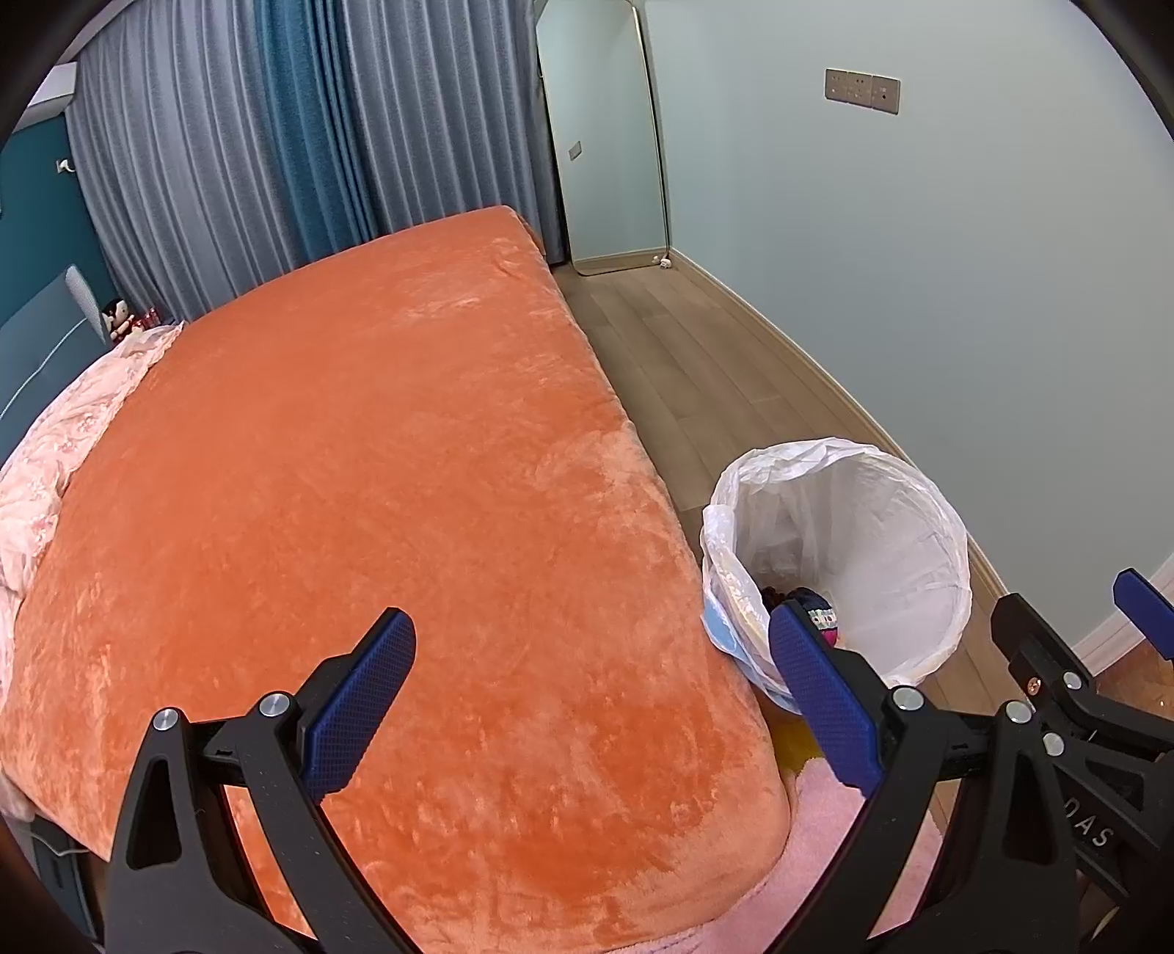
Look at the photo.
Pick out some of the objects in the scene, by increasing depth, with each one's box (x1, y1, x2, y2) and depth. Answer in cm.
1. white lined trash bin: [701, 438, 971, 713]; 44.0 cm
2. orange plush blanket: [0, 209, 789, 954]; 54.6 cm

